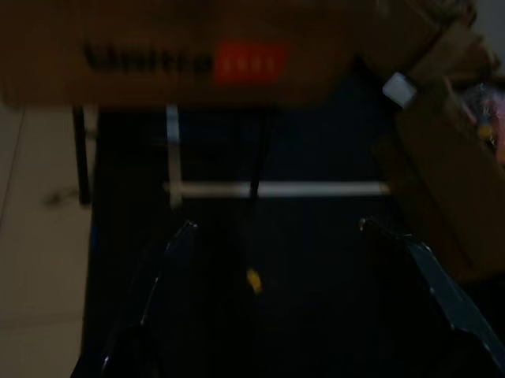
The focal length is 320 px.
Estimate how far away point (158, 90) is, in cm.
38.3
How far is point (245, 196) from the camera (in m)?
0.842
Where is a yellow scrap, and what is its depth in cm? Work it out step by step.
Pixel: (252, 280)
Edge pixels: (250, 268), (258, 294)
Apparent span = sqrt((258 - 250)^2 + (294 - 268)^2) = 27 px
True span: about 6.1 cm
Depth = focal length * true span / apparent span = 320 * 6.1 / 27 = 72.3 cm
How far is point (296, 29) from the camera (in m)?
0.354
